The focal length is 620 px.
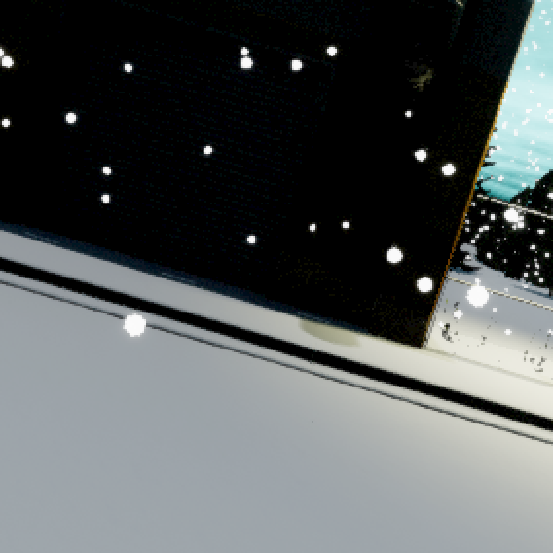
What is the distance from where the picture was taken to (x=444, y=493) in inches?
240

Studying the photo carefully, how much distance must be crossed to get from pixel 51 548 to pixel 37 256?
6875mm

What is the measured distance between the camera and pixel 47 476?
4450 mm

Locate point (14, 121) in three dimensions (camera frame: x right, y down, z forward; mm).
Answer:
(-4830, -2868, 11596)

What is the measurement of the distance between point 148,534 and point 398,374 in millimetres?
5654

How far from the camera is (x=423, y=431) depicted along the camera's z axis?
775cm

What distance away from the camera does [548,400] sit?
33.7 ft

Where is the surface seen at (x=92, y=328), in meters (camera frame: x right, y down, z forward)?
(-2.33, 0.66, 8.01)

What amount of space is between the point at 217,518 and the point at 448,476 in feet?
10.00

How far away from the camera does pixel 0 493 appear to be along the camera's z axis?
411cm

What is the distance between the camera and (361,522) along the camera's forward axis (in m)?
5.06

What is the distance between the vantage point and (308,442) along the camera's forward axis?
20.8 feet

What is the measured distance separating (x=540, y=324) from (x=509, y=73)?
15.1m

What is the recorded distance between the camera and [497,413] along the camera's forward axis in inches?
360

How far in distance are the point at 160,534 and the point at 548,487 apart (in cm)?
487

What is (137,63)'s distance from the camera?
11.7 m

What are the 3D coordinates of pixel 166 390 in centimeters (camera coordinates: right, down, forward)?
(-115, 121, 666)
